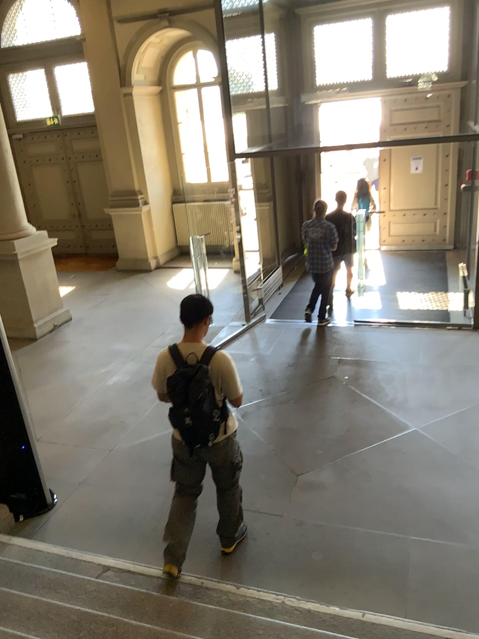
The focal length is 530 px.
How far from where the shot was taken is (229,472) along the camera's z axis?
11.4 feet

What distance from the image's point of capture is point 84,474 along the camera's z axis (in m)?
4.55

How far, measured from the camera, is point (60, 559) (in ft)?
11.2

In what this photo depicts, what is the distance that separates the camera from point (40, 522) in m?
4.00

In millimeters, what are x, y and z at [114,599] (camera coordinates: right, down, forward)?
(-689, 1596, 2955)

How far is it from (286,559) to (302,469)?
0.95 metres

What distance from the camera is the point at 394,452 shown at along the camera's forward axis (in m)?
4.46

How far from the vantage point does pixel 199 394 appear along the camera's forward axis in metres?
2.97

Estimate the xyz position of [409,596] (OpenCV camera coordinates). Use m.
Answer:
(1.01, 1.68, 3.14)

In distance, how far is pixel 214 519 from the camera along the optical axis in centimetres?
395

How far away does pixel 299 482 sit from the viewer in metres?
4.23

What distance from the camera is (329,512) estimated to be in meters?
3.90

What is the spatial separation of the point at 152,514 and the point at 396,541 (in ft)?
5.94

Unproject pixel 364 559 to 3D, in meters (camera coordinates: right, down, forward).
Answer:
(0.82, 1.61, 3.46)
